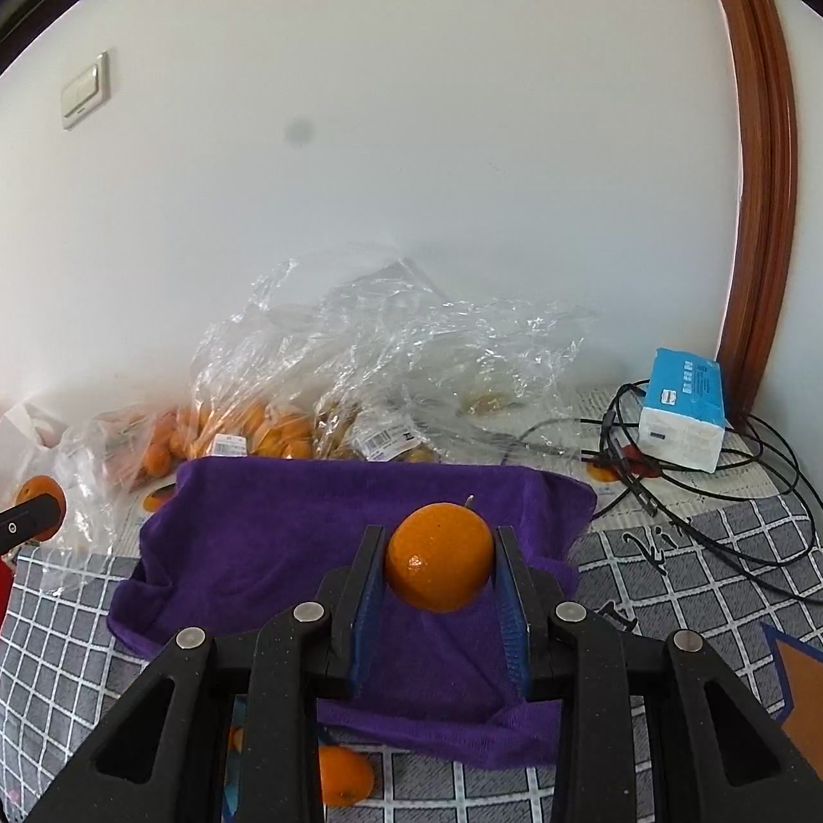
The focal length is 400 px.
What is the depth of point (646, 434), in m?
0.343
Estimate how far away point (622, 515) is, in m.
0.304
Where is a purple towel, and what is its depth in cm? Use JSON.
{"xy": [247, 537], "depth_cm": 31.5}
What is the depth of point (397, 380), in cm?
38.1
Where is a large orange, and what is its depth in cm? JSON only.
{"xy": [440, 551], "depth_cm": 10.0}
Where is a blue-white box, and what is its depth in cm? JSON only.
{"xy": [682, 409], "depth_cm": 31.4}
